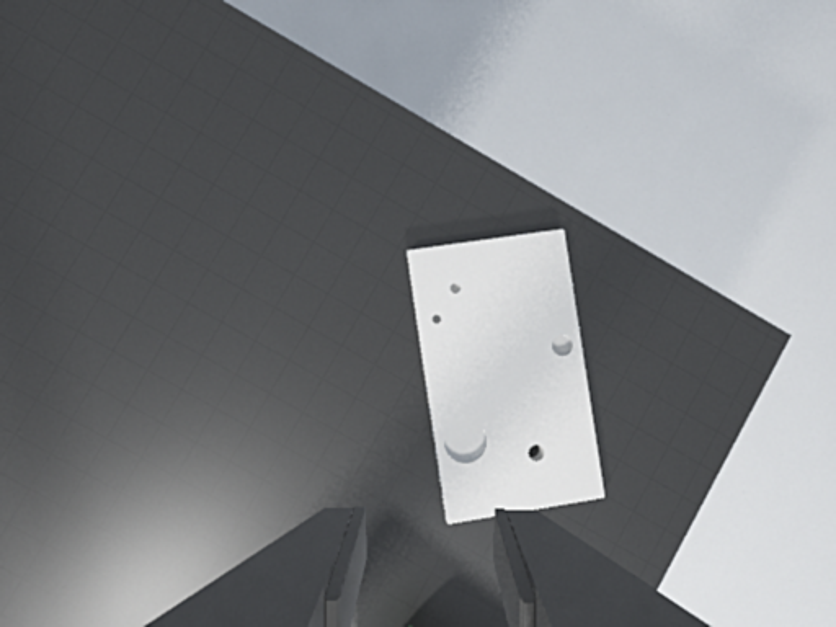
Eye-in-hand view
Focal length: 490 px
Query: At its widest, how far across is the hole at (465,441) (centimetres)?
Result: 3.4
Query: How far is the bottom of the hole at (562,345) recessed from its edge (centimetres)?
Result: 0.6
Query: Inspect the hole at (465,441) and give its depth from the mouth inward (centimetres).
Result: 0.5
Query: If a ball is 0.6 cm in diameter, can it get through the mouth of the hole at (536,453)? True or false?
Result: True
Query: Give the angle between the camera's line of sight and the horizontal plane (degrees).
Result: 87
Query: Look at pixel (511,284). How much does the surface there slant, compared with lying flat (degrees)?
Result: 0
